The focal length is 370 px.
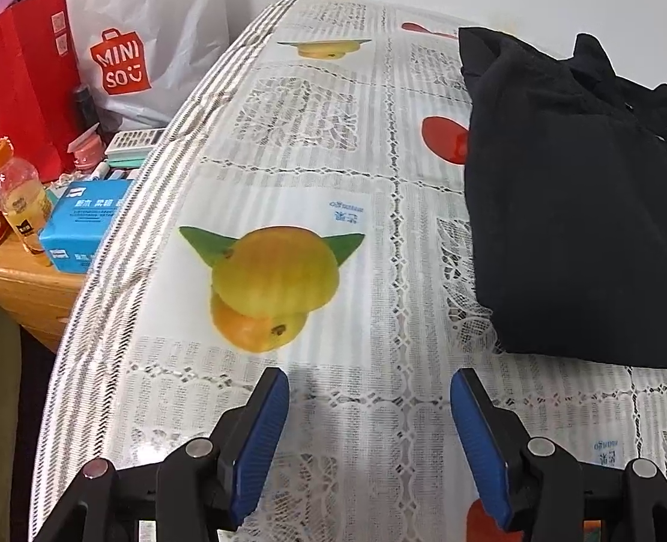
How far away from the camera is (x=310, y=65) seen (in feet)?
0.891

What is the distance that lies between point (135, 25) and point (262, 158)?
343 mm

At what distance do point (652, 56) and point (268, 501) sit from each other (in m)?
0.767

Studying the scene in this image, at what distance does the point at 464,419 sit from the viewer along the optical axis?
98 mm

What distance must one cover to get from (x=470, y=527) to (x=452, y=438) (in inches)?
1.40

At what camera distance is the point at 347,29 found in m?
0.332

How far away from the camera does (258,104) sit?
9.18 inches

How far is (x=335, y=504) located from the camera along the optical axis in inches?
4.18

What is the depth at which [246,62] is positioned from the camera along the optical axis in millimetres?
274

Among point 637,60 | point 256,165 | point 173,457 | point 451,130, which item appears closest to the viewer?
point 173,457

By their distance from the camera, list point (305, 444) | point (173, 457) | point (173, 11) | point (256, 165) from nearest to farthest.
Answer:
point (173, 457)
point (305, 444)
point (256, 165)
point (173, 11)

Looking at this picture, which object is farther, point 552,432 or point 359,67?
point 359,67

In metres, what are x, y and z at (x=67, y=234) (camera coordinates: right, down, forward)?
(-0.266, -0.037, 0.300)

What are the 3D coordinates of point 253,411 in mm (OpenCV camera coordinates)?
(-22, 37, 92)

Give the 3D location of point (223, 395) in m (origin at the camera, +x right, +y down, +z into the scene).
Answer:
(-0.040, 0.044, 0.125)

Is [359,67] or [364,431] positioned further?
[359,67]

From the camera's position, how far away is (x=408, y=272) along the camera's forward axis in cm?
16.5

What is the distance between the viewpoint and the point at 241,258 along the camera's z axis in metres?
0.161

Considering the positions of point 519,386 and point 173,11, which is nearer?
point 519,386

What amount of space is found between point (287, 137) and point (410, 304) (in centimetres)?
12.7

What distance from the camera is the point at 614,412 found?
127 millimetres

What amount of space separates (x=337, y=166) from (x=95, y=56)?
435 mm

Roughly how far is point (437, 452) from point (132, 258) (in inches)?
6.08
